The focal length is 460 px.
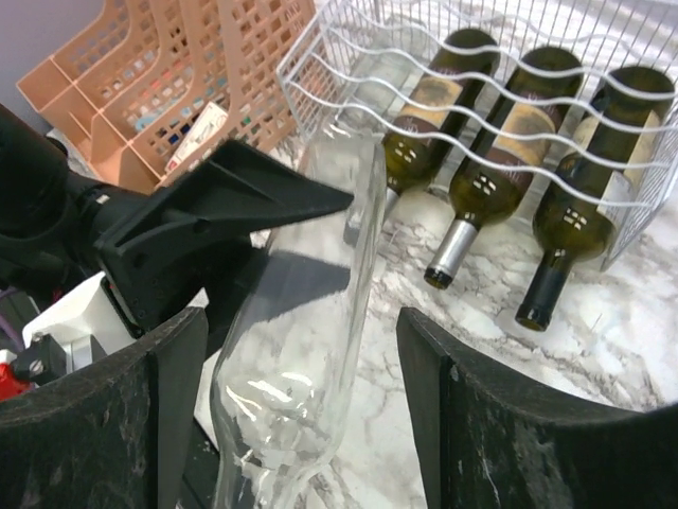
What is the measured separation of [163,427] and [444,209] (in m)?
0.476

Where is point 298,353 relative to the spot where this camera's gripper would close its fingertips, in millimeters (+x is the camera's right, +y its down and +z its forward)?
(-7, 24, 54)

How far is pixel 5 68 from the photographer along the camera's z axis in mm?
656

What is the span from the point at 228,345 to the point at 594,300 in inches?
15.97

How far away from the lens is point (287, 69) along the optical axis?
494mm

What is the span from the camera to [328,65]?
1.668 feet

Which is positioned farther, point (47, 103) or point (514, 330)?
point (47, 103)

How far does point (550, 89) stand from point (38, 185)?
1.541 ft

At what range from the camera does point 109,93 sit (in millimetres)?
645

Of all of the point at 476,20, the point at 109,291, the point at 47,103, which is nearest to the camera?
the point at 109,291

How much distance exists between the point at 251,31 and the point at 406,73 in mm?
237

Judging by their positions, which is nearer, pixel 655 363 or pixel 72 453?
pixel 72 453

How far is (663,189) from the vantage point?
361mm

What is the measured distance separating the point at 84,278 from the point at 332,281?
168mm

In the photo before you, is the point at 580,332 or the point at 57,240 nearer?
the point at 57,240

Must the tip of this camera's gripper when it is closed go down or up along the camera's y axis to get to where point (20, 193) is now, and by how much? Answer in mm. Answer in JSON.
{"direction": "up", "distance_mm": 51}

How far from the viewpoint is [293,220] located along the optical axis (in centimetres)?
23.5

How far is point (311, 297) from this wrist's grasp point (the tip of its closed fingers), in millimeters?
73

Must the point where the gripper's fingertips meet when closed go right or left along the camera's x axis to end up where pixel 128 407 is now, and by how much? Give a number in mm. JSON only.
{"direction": "left", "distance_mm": 29}

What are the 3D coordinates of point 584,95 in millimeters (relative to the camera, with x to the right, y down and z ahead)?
(298, -193, 568)

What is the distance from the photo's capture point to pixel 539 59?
0.502m

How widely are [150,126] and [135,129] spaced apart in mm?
66

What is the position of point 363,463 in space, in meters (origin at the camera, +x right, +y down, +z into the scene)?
(0.024, 0.206, 0.451)

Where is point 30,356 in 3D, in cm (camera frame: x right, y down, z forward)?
(-13.7, 4.5, 19.6)

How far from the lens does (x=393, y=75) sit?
630mm

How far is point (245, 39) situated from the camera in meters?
0.478

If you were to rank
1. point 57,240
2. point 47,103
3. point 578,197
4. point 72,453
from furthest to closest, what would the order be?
point 47,103 > point 578,197 > point 57,240 > point 72,453
